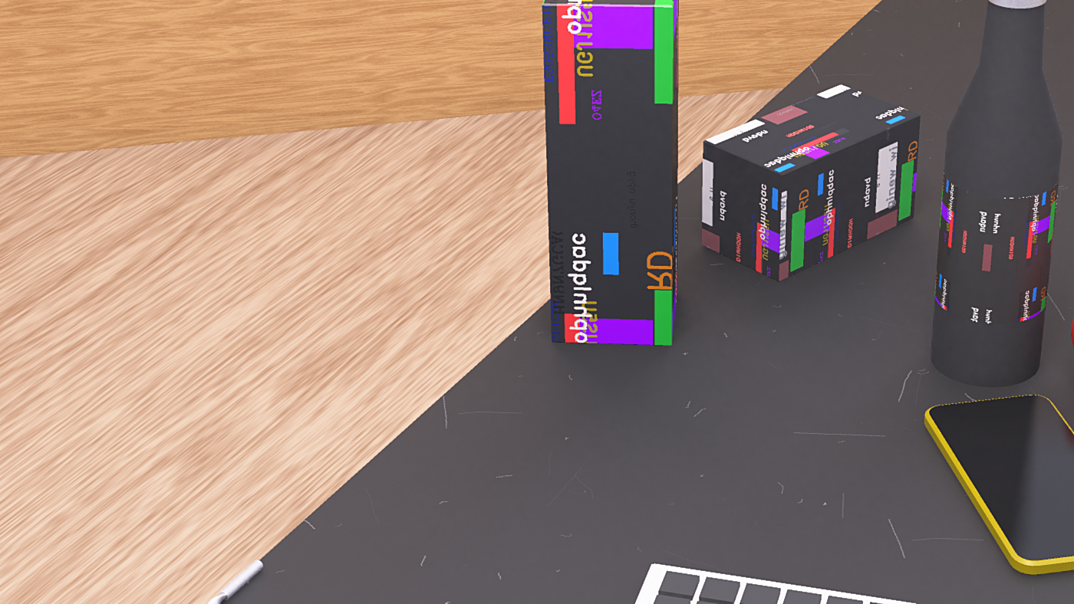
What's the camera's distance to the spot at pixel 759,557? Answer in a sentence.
Seen from the camera, the spot at pixel 759,557 lies at a depth of 39.9 inches.

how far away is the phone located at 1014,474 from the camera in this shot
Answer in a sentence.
The estimated depth of the phone located at 1014,474 from the camera is 41.6 inches.

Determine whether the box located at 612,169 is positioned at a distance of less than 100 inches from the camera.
yes

